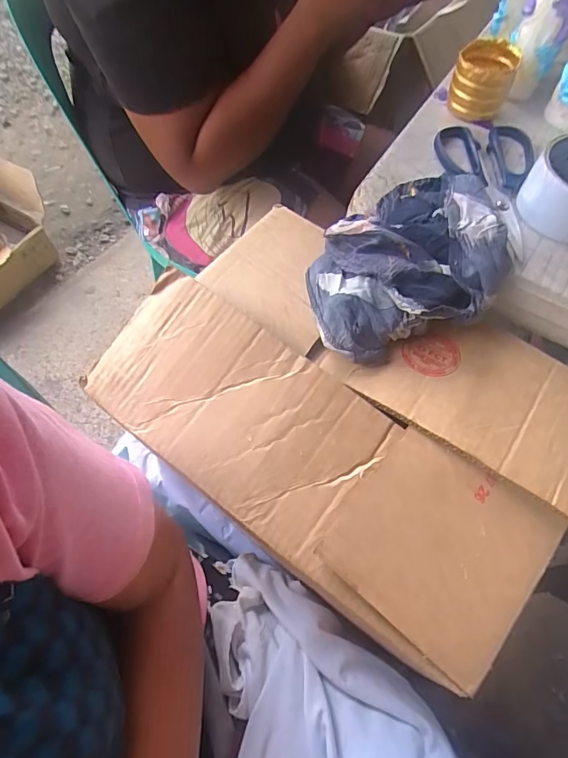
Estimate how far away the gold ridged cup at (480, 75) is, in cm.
45.3
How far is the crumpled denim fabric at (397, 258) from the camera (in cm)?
37.9
